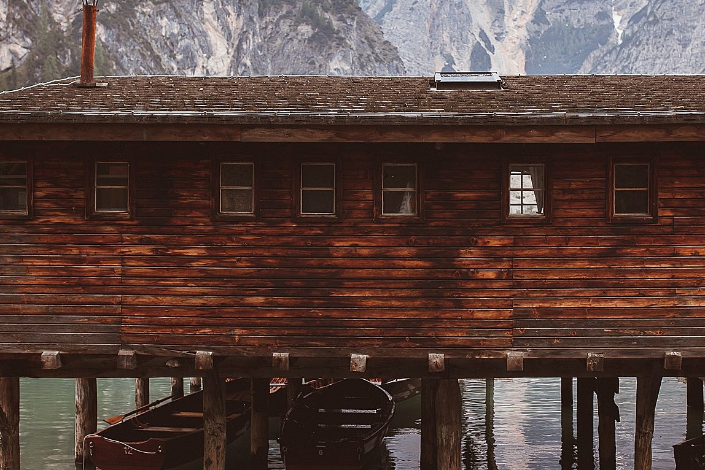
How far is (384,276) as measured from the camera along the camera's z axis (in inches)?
706

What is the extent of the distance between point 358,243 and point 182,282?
317cm

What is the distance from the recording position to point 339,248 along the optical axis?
18014mm

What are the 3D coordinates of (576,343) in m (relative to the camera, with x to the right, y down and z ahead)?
(3.90, 1.90, 17.67)

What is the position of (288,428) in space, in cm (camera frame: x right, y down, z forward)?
(-139, 426, 2283)

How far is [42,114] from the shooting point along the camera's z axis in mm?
17377

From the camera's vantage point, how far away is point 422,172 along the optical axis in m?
18.0

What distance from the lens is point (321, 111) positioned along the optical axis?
57.6 feet

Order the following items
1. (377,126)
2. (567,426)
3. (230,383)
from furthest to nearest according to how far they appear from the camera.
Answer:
(567,426), (230,383), (377,126)

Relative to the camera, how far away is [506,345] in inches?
701

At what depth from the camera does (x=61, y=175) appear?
18.3 meters

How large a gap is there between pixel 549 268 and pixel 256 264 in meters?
5.14

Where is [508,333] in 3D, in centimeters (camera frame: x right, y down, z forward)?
(273, 172, 1777)

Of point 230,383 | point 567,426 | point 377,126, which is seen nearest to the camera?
point 377,126

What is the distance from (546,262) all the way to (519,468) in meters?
8.93

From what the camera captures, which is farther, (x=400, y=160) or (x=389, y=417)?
(x=389, y=417)

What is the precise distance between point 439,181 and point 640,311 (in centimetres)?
417

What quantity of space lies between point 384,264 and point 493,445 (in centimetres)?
1146

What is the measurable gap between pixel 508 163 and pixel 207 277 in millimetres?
5654

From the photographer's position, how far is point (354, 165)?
1806 centimetres

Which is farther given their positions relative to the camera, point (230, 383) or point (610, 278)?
point (230, 383)

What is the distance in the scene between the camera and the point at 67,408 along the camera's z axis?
109 ft

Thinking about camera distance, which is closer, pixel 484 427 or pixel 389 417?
pixel 389 417
